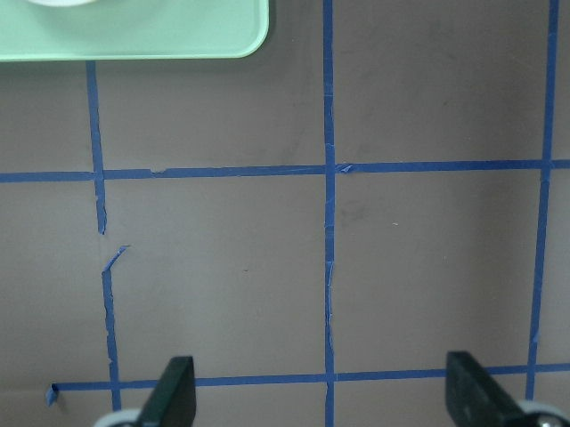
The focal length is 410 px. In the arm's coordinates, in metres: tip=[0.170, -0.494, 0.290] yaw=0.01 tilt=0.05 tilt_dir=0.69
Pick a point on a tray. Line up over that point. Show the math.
Tray: at (103, 28)
Going straight down, the gripper lands at: (289, 248)
Error right in the image ≈ -0.181 m
Error up in the image ≈ 0.228 m
Image right, in the arm's axes = (cos(yaw), sin(yaw)) = (cos(0.01), sin(0.01)) = (1.000, 0.010)
Image up, in the arm's axes = (-sin(yaw), cos(yaw)) = (-0.010, 1.000)
Move = error right × image right + error up × image up = -0.181 × (1.000, 0.010) + 0.228 × (-0.010, 1.000) = (-0.183, 0.226) m
New position = tip + move = (0.170, -0.494) + (-0.183, 0.226) = (-0.013, -0.268) m
Length of the move = √((-0.183)² + 0.226²) = 0.291 m
Lined up to begin with (within 0.02 m)? 0.291 ≥ 0.02, so no
